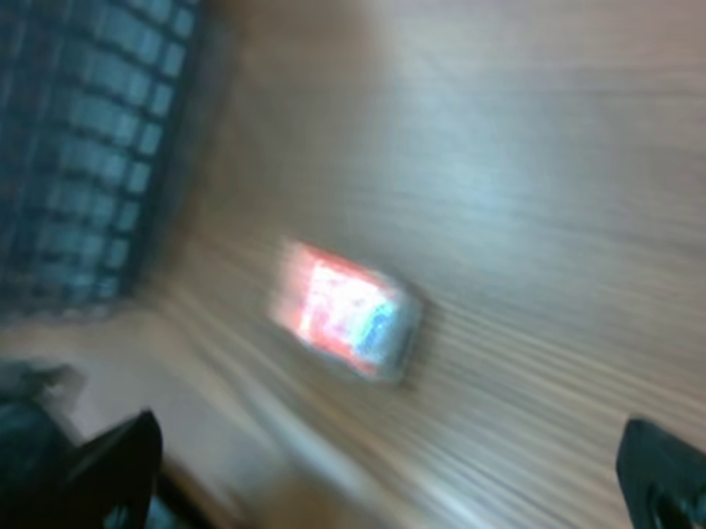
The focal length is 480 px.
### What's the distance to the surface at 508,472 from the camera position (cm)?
The depth is 22.9 cm.

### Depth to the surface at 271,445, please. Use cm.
About 35.3 cm from the camera.

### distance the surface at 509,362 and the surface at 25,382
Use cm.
Around 28.5 cm, point to point.

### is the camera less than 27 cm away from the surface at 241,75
no

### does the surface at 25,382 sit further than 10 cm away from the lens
yes

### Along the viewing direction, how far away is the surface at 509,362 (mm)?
The depth is 236 mm.

